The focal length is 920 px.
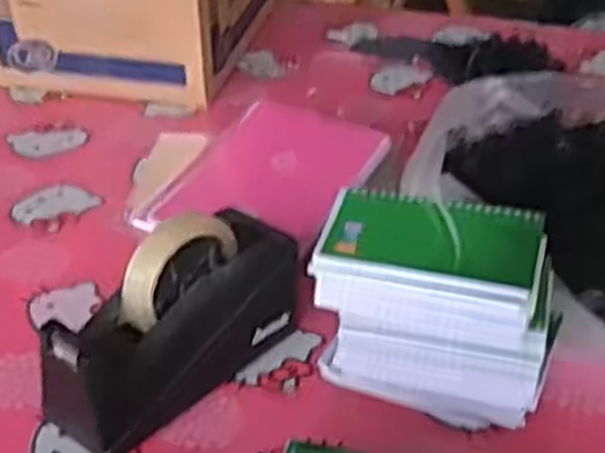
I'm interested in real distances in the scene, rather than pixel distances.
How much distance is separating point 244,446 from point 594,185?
36.3 cm

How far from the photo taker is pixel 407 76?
3.819ft

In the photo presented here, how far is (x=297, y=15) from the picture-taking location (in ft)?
4.320

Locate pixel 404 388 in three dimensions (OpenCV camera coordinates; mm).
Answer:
(72, 116, 644)

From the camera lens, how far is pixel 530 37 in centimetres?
125.3

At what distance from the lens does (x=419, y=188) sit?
0.814 metres

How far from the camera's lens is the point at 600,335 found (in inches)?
26.27

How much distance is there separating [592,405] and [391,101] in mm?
537

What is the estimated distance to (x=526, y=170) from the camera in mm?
825

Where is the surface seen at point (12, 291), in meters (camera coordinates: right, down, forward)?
(-0.256, 0.059, 0.800)

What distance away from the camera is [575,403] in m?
0.673

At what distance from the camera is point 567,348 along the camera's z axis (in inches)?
26.32

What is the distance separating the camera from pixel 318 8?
1327mm

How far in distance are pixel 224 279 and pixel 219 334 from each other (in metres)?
0.041

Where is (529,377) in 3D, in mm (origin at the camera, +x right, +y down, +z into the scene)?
(146, 99, 592)
